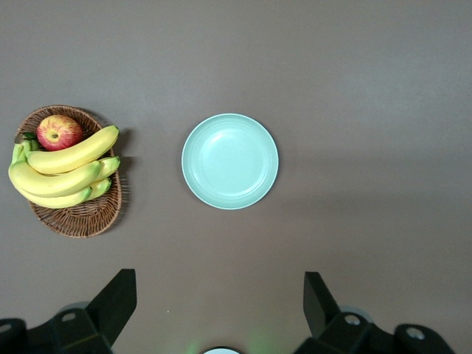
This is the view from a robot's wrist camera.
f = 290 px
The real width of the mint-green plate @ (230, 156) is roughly 0.199 m.
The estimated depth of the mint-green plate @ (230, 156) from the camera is 0.605 m.
